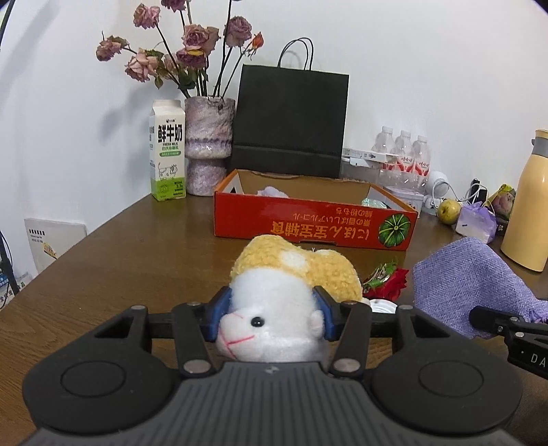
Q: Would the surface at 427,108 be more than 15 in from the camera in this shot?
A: yes
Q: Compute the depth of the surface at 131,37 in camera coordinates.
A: 530 mm
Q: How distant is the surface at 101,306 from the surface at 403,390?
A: 267 mm
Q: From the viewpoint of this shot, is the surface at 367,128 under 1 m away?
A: yes
